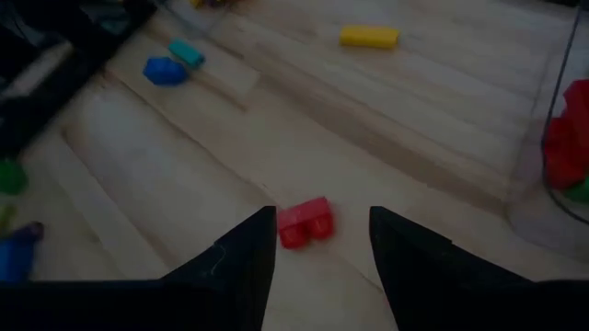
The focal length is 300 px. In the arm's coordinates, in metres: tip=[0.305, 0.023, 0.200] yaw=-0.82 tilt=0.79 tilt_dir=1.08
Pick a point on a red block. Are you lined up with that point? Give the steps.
Red block: pixel (306, 221)
Where the gripper would land if lowered straight down: (374, 261)
Gap right in the image ≈ -0.061 m
Gap up in the image ≈ 0.038 m
Image right, in the arm's axes = (cos(yaw), sin(yaw)) = (cos(-0.82), sin(-0.82)) = (0.682, -0.731)
Image up, in the arm's axes = (-sin(yaw), cos(yaw)) = (0.731, 0.682)
Move = gap right * image right + gap up * image up = -0.061 * (0.682, -0.731) + 0.038 * (0.731, 0.682) = (-0.014, 0.071) m
Target = tip + move = (0.305, 0.023) + (-0.014, 0.071) = (0.291, 0.094) m
Distance to move = sqrt((-0.014)^2 + 0.071^2) = 0.072 m
Lined up (within 0.02 m)? 0.072 >= 0.02, so no
